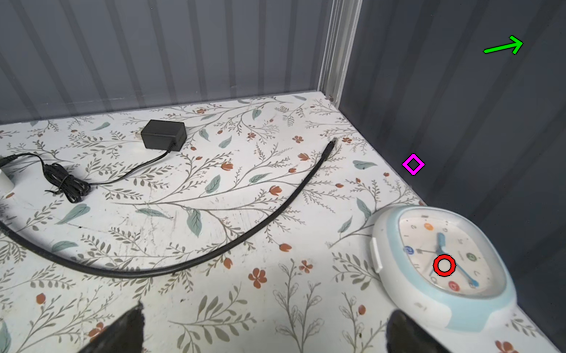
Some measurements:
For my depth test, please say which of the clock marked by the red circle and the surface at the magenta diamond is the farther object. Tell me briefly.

I'd go with the surface at the magenta diamond.

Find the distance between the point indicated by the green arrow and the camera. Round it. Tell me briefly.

0.23 m.

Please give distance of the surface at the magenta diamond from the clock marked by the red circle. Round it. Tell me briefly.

approx 0.18 m

